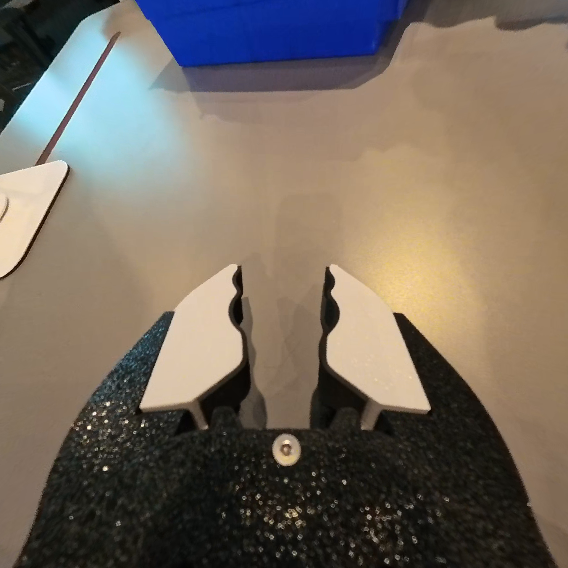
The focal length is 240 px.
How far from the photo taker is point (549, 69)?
17.5 centimetres

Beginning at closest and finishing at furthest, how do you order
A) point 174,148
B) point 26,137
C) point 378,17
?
point 378,17, point 174,148, point 26,137

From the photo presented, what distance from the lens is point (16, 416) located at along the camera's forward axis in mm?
180

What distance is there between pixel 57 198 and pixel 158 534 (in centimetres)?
37.9

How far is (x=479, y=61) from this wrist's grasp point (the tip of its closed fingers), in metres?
0.24

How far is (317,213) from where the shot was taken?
7.11 inches

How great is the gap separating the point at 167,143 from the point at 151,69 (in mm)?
192

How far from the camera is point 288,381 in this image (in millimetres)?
141

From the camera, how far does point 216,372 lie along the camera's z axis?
0.229 feet

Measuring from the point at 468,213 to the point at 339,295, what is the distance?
116 millimetres

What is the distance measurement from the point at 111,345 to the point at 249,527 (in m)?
0.19

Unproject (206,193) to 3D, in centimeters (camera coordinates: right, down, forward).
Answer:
(-7.2, -8.4, 22.1)

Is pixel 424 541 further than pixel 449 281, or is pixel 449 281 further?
pixel 449 281

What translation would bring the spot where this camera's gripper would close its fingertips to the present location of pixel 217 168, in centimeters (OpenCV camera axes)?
(-6.5, -10.3, 8.6)

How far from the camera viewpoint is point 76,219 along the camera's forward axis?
0.846 ft

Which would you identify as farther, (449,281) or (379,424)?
(449,281)

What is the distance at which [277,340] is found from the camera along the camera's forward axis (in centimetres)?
15.2

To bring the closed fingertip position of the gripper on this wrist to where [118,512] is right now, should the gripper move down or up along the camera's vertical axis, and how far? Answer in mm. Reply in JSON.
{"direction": "down", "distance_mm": 49}

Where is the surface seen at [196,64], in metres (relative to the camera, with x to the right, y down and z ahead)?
(-0.115, -0.289, 0.314)

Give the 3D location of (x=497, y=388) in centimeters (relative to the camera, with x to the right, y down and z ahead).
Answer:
(10.3, 5.0, 11.5)

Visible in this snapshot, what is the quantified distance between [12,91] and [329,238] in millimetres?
3621

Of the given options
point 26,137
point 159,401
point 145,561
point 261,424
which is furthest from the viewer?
point 26,137

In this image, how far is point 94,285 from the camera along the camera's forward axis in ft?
0.70

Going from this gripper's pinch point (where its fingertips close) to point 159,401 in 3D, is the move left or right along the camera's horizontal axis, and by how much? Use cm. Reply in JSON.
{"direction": "left", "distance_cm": 3.3}

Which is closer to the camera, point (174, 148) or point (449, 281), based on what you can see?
point (449, 281)

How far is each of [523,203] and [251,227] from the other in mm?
178

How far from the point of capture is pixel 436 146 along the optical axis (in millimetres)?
175
